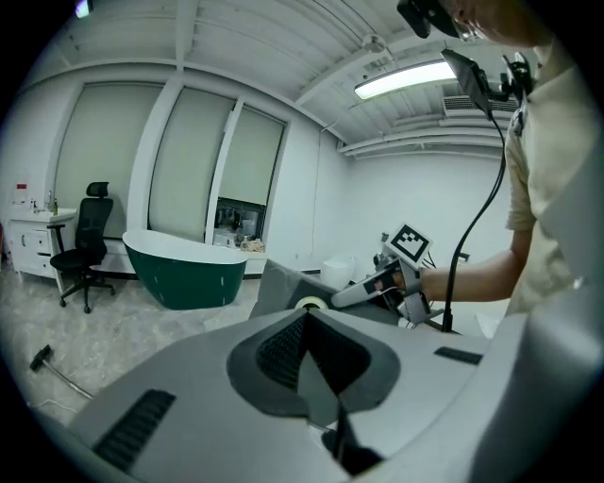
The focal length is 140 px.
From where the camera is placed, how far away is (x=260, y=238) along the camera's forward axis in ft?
7.374

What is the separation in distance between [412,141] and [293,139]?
182.4 centimetres

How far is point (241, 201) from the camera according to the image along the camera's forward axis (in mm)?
1941

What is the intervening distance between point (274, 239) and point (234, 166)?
1219mm

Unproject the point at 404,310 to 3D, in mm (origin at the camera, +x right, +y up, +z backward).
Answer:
(152, -107, -182)

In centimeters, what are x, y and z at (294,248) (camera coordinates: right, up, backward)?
(-18.6, -12.5, -246.6)

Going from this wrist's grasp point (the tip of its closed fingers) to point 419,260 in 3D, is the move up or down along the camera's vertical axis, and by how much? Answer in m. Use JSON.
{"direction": "up", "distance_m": 0.024}

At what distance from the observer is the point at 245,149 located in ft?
5.783

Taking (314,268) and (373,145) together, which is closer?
(373,145)

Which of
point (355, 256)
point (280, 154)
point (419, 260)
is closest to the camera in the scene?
point (419, 260)

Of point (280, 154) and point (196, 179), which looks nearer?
point (196, 179)

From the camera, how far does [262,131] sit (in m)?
1.814

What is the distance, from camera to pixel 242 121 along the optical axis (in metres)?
1.594

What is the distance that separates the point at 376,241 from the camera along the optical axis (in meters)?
2.309

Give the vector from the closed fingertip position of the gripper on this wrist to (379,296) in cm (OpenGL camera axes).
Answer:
(12.0, -4.2, -11.2)

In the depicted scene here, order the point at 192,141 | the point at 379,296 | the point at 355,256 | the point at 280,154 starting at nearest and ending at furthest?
the point at 379,296
the point at 192,141
the point at 280,154
the point at 355,256

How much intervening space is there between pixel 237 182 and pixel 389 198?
2401mm

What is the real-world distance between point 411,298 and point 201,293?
60.76 inches

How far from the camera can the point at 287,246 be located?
236.7 centimetres

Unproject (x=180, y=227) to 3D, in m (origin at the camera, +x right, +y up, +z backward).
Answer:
(-1.631, 0.178, -1.515)

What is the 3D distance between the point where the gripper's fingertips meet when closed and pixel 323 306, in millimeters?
124

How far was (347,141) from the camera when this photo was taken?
2369mm

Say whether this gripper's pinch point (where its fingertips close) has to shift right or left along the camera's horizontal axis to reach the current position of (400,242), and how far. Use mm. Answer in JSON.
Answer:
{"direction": "right", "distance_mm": 142}

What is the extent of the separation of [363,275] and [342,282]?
458 millimetres

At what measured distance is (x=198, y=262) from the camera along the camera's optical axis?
3.403ft

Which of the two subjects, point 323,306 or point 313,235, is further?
point 313,235

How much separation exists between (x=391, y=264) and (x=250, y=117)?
8.344 feet
